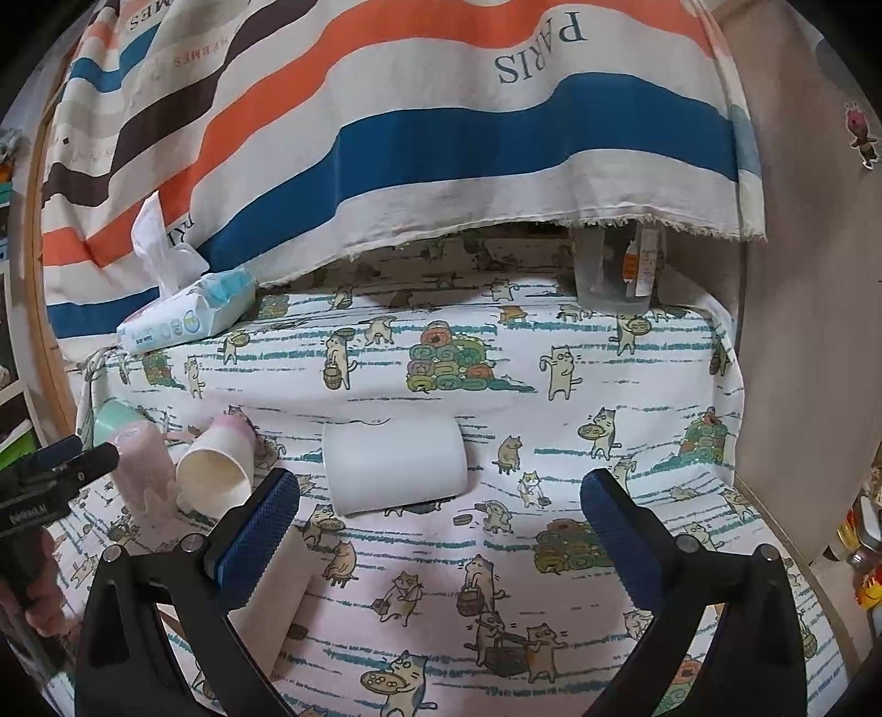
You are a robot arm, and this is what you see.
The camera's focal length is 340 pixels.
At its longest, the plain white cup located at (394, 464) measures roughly 4.3 inches.
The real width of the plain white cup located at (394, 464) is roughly 2.9 inches.
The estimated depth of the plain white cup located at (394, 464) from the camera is 9.8 inches.
